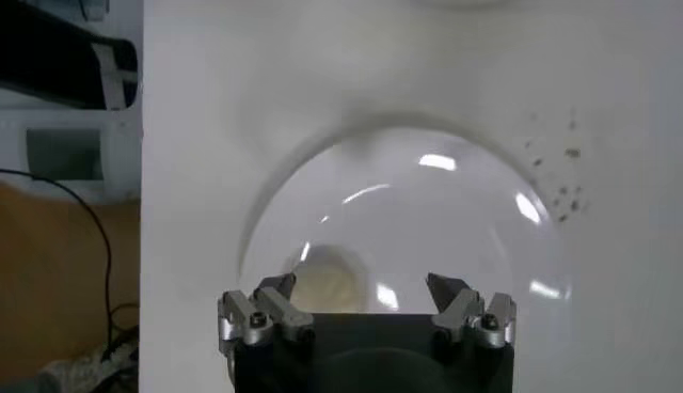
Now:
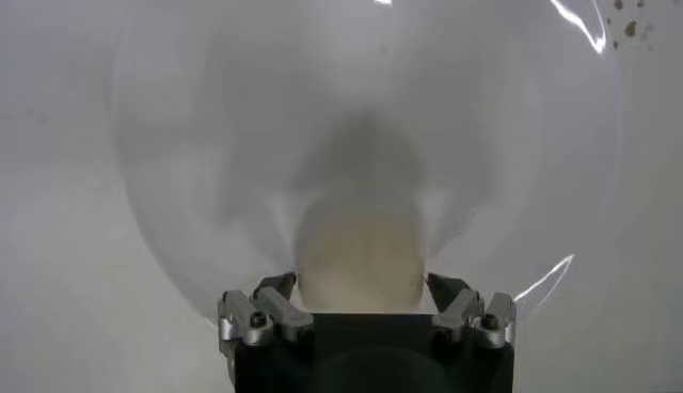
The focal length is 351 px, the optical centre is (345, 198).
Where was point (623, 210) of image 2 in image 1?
[592, 335]
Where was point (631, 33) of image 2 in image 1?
[577, 210]
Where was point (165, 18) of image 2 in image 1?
[270, 232]
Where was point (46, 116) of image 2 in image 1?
[193, 293]
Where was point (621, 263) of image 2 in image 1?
[597, 376]
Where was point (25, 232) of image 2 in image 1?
[176, 369]
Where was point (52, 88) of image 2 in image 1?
[198, 274]
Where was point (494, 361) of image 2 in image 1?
on the gripper
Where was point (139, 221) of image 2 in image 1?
hidden
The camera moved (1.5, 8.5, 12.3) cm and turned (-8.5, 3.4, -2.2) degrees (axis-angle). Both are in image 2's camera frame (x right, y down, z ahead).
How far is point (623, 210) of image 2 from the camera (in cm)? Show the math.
In image 1: (592, 335)
Lens distortion: small
Without the rotation = (592, 335) rotated by (8.5, -3.4, 2.2) degrees = (548, 282)
Disparity in x = 548 − 623 = -75 px
Pixels from centre = 548 − 345 = 203 px
Depth = (focal length × move right − pixels from centre × move ahead) ÷ disparity = (351 × 1.5 − 203 × 12.3) ÷ (-75) = (526.5 − 2496.9) ÷ (-75) = -1970.4 ÷ (-75) = 26.3 cm
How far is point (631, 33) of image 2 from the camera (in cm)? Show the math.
In image 1: (577, 210)
Lens distortion: small
Without the rotation = (577, 210) rotated by (8.5, -3.4, 2.2) degrees = (549, 167)
Disparity in y = 167 − 33 = 134 px
Pixels from centre = 167 − 198 = -31 px
Depth = (focal length × move down − pixels from centre × move ahead) ÷ disparity = (351 × 8.5 − (-31) × 12.3) ÷ 134 = (2983.5 − (-381.3)) ÷ 134 = 3364.8 ÷ 134 = 25.1 cm
